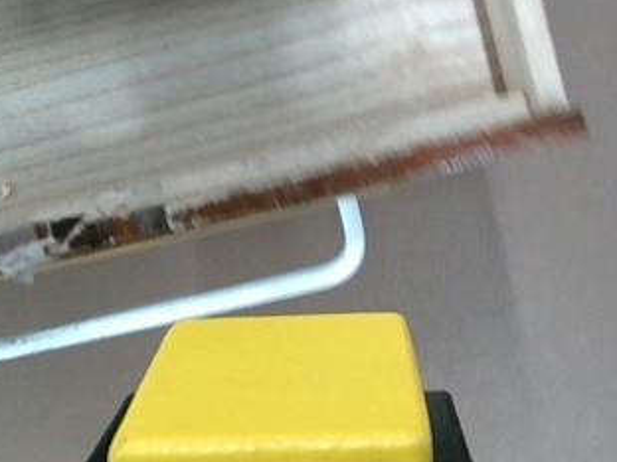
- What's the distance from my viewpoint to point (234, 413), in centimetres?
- Around 12.5 centimetres.
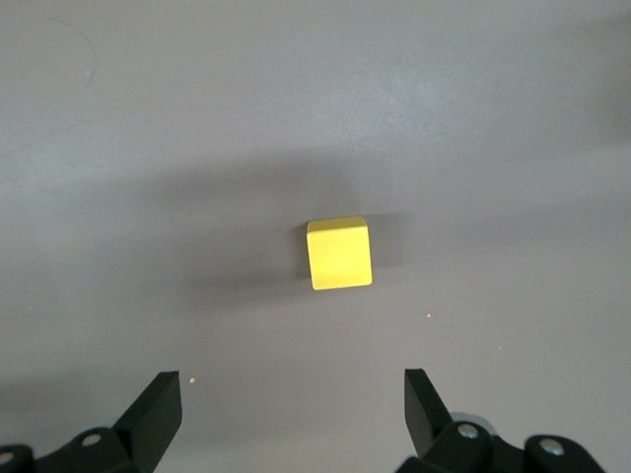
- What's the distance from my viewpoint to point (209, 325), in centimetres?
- Around 37.4 centimetres.
